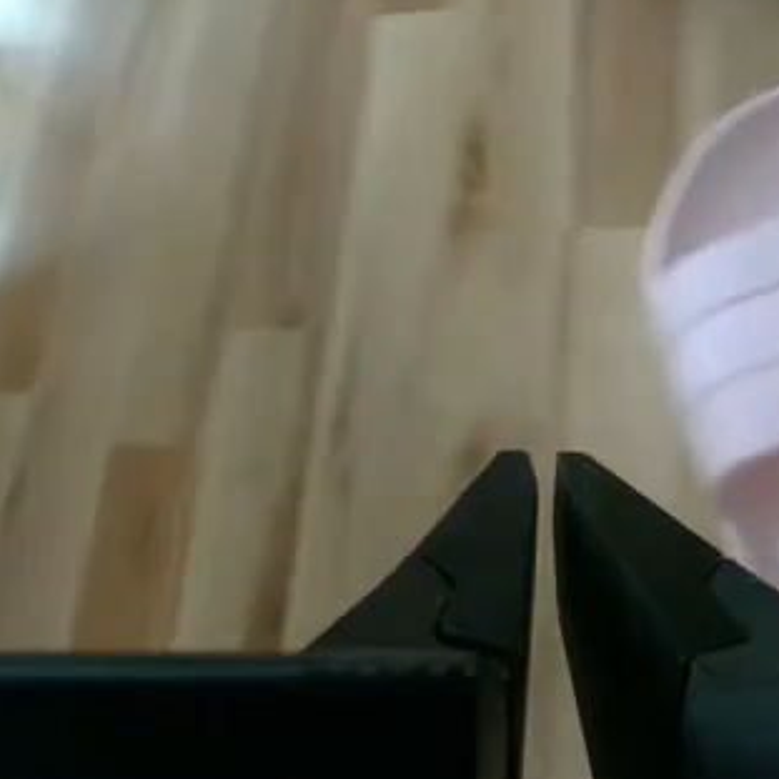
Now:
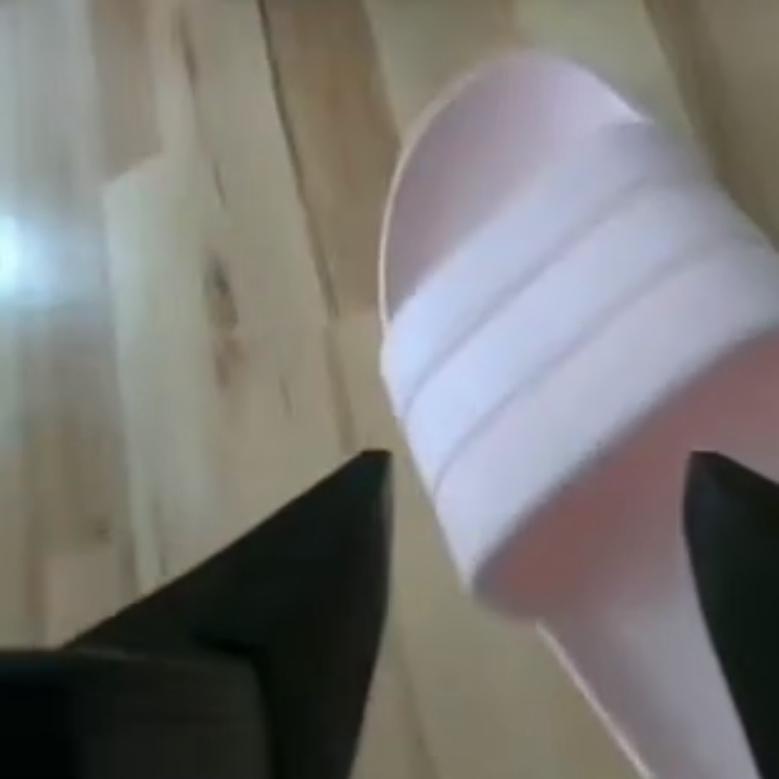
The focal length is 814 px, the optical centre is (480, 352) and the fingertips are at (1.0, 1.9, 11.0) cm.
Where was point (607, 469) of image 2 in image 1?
out of view
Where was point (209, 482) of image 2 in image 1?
[418, 311]
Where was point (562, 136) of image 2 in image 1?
out of view
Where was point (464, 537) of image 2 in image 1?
[720, 445]
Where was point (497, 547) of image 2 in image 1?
[745, 463]
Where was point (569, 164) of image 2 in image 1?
out of view
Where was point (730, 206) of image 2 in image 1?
out of view
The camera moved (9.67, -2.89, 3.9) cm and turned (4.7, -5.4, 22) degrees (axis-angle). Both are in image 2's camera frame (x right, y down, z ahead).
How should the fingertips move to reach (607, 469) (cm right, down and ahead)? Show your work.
Match in image 1: out of view, so can't triangulate
Depth ≈ 15.4 cm
Right of the camera = (x - centre x) * depth / focal length = (607 - 480) * 15.4 / 814 = 2.4 cm
Down from the camera = (y - centre y) * depth / focal length = (469 - 352) * 15.4 / 814 = 2.2 cm
Offset = (right, down, depth) - fingertips = (2.4, 2.2, 15.4) - (1.0, 1.9, 11.0) = (1.4, 0.3, 4.4) cm
Would closing now pinch that exact spot? no
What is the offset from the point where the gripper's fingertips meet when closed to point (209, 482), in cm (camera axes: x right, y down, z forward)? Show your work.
Match in image 1: (418, 311)
Lens distortion: small
With the camera's turn undone = (418, 311) rotated by (-4.7, 5.4, -22) degrees = (495, 388)
Parallax in x = 495 - 209 = 286 px
Pixels from centre = 495 - 480 = 15 px
Depth = (focal length * move right - pixels from centre * move ahead) / parallax = (814 * 9.67 - 15 * 3.9) / 286 = (7871.38 - 58.5) / 286 = 7812.88 / 286 = 27.3 cm
Right of the camera = (x - centre x) * depth / focal length = (209 - 480) * 27.3 / 814 = -9.1 cm
Down from the camera = (y - centre y) * depth / focal length = (482 - 352) * 27.3 / 814 = 4.4 cm
Offset = (right, down, depth) - fingertips = (-9.1, 4.4, 27.3) - (1.0, 1.9, 11.0) = (-10.1, 2.5, 16.3) cm
Would closing now pinch that exact spot? no
